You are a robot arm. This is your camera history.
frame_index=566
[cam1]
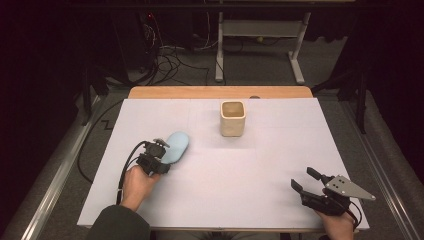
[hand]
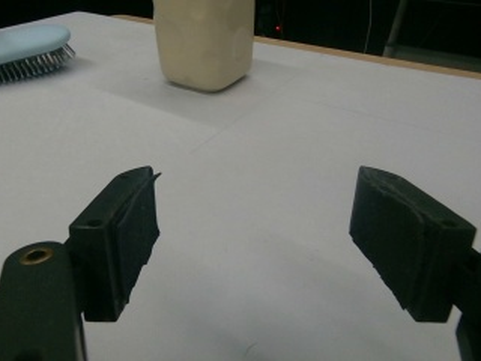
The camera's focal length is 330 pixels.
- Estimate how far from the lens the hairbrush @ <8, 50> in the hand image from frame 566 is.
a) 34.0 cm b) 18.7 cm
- a)
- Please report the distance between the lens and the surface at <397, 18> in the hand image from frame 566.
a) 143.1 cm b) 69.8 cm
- a)
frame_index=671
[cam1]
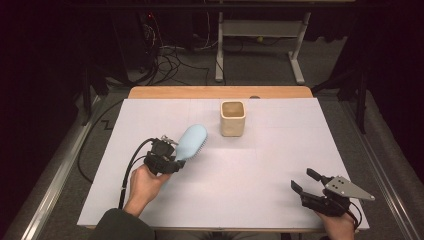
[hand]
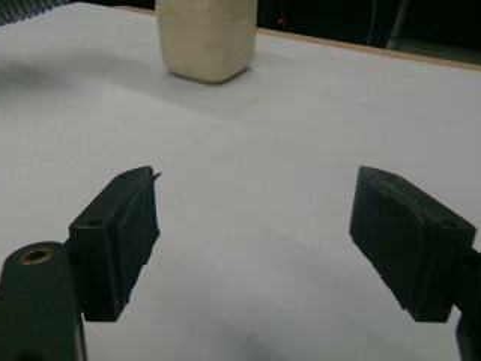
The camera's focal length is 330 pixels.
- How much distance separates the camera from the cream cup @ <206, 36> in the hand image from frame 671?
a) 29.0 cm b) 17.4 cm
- a)
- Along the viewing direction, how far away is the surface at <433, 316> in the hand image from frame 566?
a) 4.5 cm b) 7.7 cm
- b)
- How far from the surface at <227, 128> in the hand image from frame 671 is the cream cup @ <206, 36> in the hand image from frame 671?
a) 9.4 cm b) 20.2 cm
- a)
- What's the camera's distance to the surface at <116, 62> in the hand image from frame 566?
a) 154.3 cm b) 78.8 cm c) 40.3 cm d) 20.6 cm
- c)
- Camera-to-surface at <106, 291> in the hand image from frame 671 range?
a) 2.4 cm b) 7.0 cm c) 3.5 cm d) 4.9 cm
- b)
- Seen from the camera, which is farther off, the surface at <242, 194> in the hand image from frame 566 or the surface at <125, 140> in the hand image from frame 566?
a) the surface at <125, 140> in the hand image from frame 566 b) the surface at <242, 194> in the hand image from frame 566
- a)
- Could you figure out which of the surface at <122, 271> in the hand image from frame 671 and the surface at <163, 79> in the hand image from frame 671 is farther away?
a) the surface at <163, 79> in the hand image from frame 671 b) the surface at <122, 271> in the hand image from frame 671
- a)
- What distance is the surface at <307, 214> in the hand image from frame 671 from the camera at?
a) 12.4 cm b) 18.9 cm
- b)
